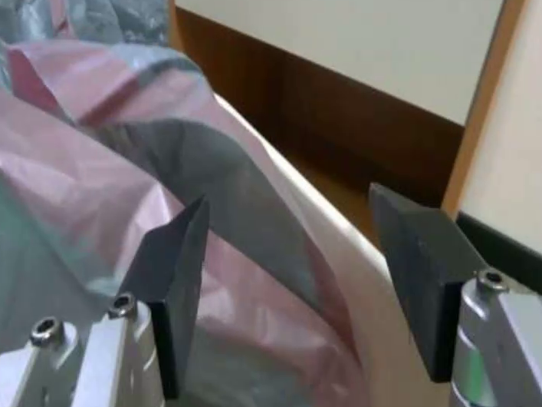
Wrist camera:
[request] Pixel (242, 47) further away than pixel (451, 108)? Answer yes or no.
[reply] Yes
[request] Camera-to-pixel (445, 10) range? Roughly is fine. Tell me briefly.
[reply] The scene depth at pixel (445, 10) is 31cm.
[request] Taking pixel (490, 44) as the closer one, how much farther is pixel (356, 1)? Roughly is fine. Tell me briefly.
[reply] The range offset of pixel (356, 1) beyond pixel (490, 44) is 5cm.
